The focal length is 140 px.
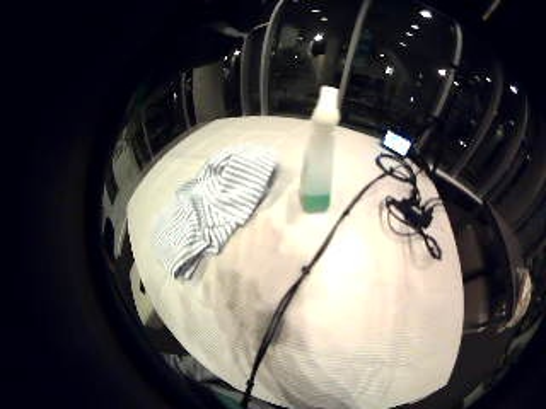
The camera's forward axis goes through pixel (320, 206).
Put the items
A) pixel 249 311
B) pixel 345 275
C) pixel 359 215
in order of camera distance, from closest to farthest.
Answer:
pixel 249 311 < pixel 345 275 < pixel 359 215

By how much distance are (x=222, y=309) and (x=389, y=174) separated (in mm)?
493

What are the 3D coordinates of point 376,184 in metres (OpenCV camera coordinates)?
(0.146, -0.056, 0.345)

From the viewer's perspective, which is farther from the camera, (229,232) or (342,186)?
(342,186)

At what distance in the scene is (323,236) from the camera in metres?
0.243

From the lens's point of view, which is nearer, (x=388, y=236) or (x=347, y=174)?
(x=388, y=236)

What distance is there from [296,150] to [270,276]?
365 mm

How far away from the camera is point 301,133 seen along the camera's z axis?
1.669ft

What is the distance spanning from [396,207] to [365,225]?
0.099 m

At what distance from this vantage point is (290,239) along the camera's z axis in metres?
0.231

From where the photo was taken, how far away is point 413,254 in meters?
0.234

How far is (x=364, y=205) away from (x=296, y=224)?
0.496 feet

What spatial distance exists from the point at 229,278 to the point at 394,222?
0.337 meters

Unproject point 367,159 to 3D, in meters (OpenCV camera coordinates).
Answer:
(0.156, -0.154, 0.428)

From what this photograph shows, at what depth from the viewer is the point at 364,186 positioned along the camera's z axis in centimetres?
34.0

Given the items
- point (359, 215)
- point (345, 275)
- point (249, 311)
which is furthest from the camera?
point (359, 215)

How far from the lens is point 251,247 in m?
0.210

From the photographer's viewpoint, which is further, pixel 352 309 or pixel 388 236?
pixel 388 236

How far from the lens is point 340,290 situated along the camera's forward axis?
7.26 inches

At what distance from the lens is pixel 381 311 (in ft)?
0.536

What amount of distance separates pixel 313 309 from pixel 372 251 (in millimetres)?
142

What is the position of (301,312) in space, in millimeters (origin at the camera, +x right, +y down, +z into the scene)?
(-26, 149, 157)

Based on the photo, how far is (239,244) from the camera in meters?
0.210
